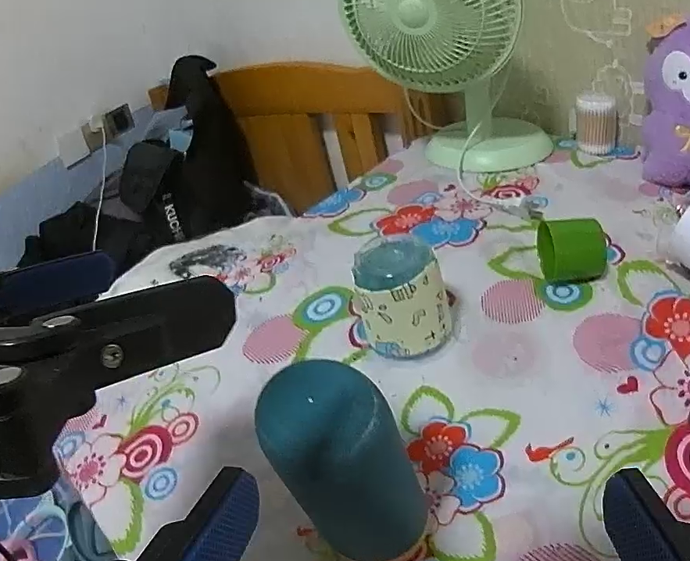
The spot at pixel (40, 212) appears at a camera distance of 1161 mm.
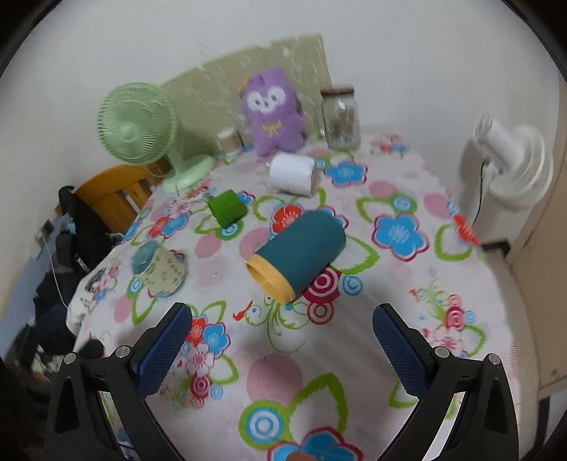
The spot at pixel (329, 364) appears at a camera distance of 187 mm.
